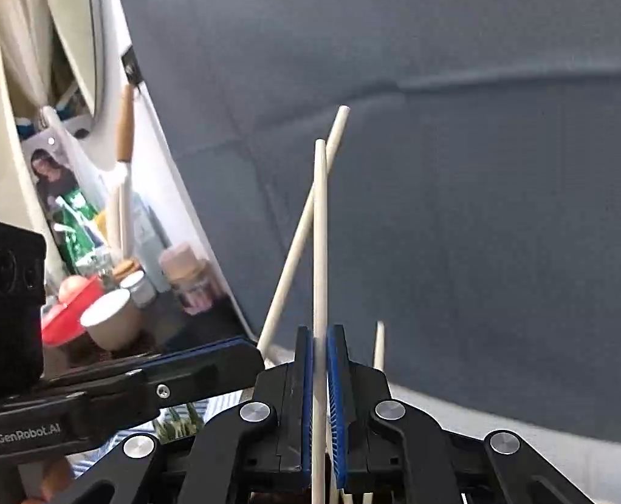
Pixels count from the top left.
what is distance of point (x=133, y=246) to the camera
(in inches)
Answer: approx. 20 in
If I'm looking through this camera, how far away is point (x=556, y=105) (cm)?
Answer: approx. 16 cm
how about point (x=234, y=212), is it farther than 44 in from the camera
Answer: nope
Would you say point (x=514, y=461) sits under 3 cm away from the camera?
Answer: nope
